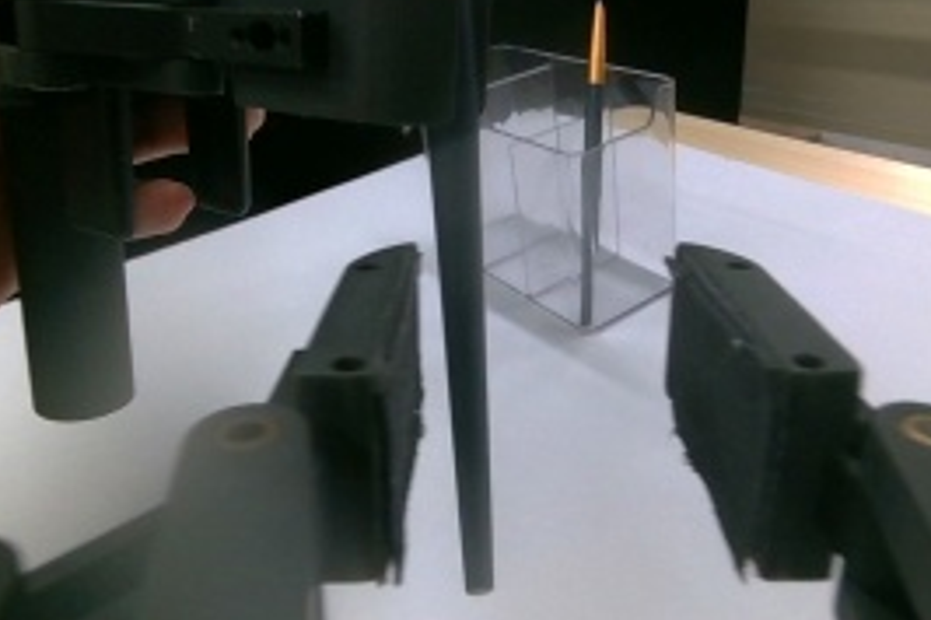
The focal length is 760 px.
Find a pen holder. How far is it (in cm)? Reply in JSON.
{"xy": [579, 173], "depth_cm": 30.8}
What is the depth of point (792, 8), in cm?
158.3
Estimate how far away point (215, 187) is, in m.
0.18
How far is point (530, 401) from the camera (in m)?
0.31
